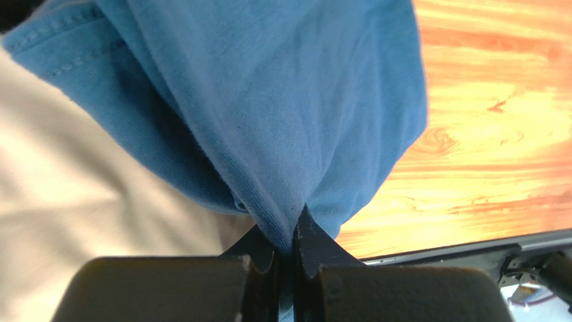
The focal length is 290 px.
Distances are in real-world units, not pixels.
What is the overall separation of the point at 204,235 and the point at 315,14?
156mm

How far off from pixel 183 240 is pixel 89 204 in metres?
0.054

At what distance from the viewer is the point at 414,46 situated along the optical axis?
235mm

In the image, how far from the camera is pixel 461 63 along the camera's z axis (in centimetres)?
28.3

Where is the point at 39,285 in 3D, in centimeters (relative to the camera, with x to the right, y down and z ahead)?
(-12.4, 6.1, 14.3)

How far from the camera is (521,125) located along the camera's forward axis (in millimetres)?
344

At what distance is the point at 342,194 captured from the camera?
19.6 centimetres

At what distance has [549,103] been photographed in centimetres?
33.9

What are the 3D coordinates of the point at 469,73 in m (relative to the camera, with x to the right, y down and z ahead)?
(0.181, -0.091, 0.290)

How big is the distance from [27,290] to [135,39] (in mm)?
134

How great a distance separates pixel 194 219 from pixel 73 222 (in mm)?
61

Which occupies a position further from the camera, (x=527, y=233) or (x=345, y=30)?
(x=527, y=233)

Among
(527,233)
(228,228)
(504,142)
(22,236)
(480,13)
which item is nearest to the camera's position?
(22,236)

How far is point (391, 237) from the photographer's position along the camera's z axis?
37.5 cm

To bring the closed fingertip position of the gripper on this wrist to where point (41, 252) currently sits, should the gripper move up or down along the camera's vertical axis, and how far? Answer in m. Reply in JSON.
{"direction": "down", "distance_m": 0.025}

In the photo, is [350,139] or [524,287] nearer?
[350,139]

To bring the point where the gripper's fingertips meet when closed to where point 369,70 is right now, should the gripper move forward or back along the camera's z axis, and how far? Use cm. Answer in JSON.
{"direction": "forward", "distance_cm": 7.1}

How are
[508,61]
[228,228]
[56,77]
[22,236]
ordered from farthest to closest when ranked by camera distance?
[508,61] → [228,228] → [22,236] → [56,77]

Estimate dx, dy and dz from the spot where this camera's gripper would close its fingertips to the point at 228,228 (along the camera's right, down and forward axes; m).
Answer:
(-0.039, 0.023, 0.039)

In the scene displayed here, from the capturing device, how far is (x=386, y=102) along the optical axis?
230 mm

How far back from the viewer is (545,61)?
0.308 meters

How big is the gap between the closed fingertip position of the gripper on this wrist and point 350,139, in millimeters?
78

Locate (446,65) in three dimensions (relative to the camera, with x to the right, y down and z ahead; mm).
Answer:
(152, -96, 279)

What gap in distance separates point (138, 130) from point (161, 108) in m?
0.013

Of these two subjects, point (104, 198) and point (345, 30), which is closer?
point (104, 198)

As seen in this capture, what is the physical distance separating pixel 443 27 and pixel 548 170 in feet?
0.950

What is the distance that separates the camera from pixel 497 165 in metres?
0.365
